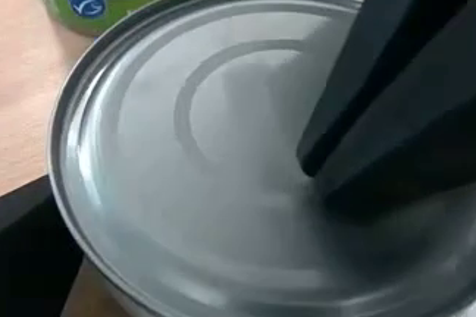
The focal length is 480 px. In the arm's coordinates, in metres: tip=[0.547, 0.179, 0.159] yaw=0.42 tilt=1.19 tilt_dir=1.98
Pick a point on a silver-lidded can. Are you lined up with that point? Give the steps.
Silver-lidded can: pixel (247, 166)
Where the gripper would land, going straight down: (280, 180)
Gap right in the picture ≈ -0.008 m
Gap up in the picture ≈ -0.012 m (measured parallel to the ground, though from here the point appears above the landing spot)
Picture right, in the arm's axes = (cos(yaw), sin(yaw)) = (cos(0.42), sin(0.42)) = (0.913, 0.408)
Picture up, in the arm's axes = (-sin(yaw), cos(yaw)) = (-0.408, 0.913)
Move = gap right * picture right + gap up * picture up = -0.008 * (0.913, 0.408) + (-0.012) * (-0.408, 0.913) = (-0.002, -0.014) m
Target = tip + move = (0.547, 0.179) + (-0.002, -0.014) = (0.545, 0.165) m
Distance to move = sqrt((-0.002)^2 + (-0.014)^2) = 0.014 m
Lined up (within 0.02 m)? 0.014 < 0.02, so yes
